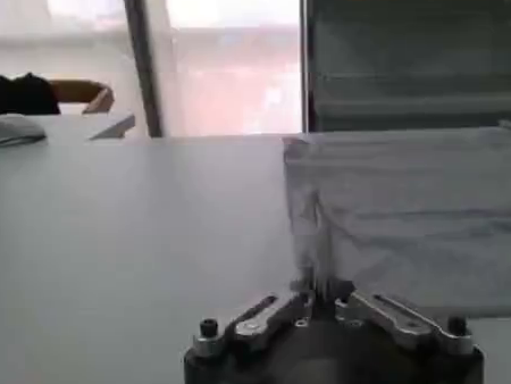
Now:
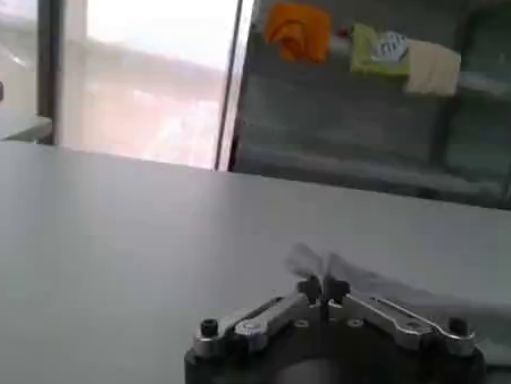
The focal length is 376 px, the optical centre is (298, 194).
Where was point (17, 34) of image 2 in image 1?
[116, 42]
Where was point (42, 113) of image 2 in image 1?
[147, 107]
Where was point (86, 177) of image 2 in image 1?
[149, 163]
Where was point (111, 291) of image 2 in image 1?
[140, 276]
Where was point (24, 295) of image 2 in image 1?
[62, 287]
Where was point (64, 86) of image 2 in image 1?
[160, 80]
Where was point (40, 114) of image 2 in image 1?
[145, 108]
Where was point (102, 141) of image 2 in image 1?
[201, 123]
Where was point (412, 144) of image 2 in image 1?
out of view
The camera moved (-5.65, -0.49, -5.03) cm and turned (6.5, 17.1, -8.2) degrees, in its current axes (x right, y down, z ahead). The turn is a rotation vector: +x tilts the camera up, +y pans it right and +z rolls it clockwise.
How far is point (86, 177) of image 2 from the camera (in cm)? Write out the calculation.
In image 1: (149, 163)
Lens distortion: small
Without the rotation = (149, 163) rotated by (-6.5, -17.1, 8.2) degrees = (3, 170)
Parallax in x = 3 - 86 = -83 px
Pixels from centre = 3 - 298 = -295 px
Depth = (focal length * move right - pixels from centre * move ahead) / parallax = (376 * (-5.65) - (-295) * (-5.03)) / (-83) = (-2124.4 - 1483.85) / (-83) = -3608.25 / (-83) = 43.5 cm
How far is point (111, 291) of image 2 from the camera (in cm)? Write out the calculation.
In image 1: (140, 276)
Lens distortion: small
Without the rotation = (140, 276) rotated by (-6.5, -17.1, 8.2) degrees = (-42, 306)
Parallax in x = -42 - 111 = -153 px
Pixels from centre = -42 - 298 = -340 px
Depth = (focal length * move right - pixels from centre * move ahead) / parallax = (376 * (-5.65) - (-340) * (-5.03)) / (-153) = (-2124.4 - 1710.2) / (-153) = -3834.6 / (-153) = 25.1 cm
